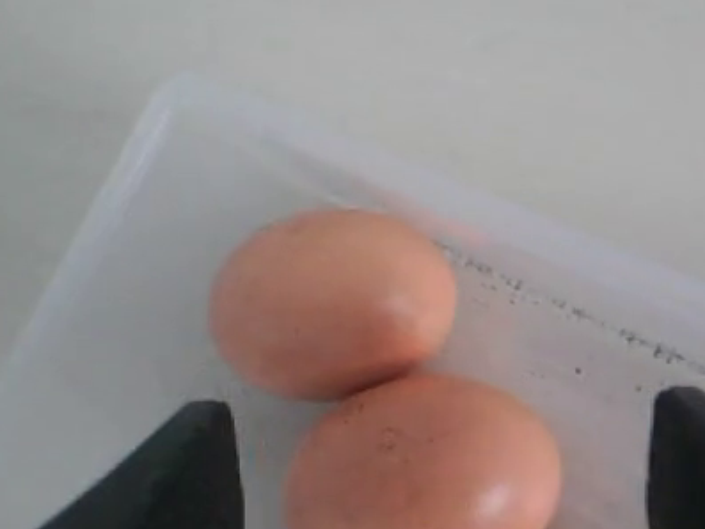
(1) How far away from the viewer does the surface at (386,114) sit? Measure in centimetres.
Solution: 23.6 cm
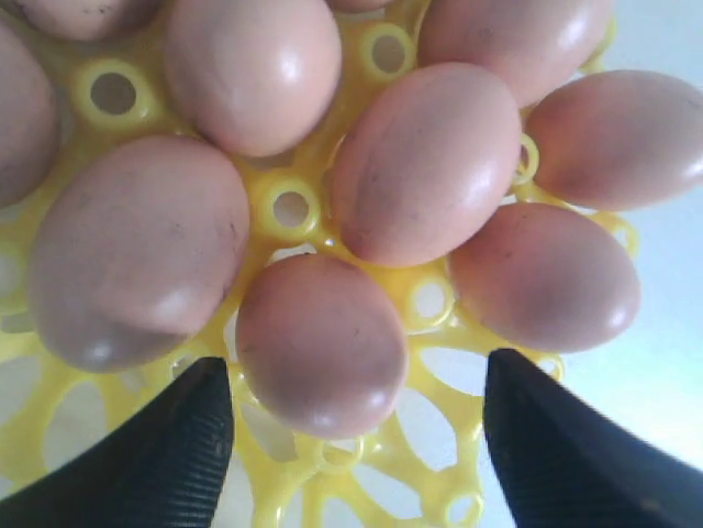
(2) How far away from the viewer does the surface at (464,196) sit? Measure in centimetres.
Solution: 12.6 cm
